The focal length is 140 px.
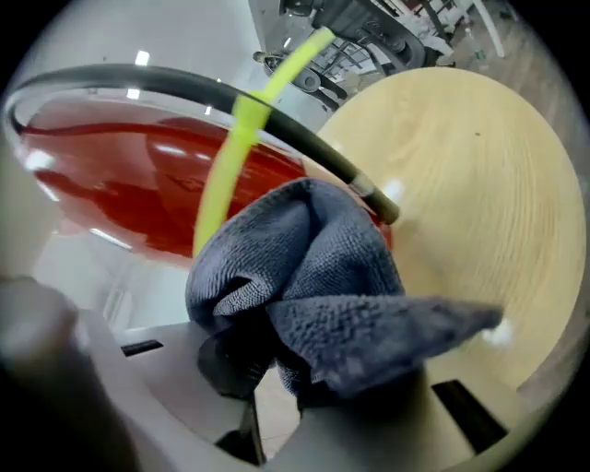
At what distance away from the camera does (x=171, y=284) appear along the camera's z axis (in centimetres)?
304.9

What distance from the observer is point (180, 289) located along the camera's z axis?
312.6cm

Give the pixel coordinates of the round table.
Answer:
(478, 175)

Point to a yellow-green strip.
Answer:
(227, 156)

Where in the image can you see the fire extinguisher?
[128, 183]

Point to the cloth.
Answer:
(313,286)
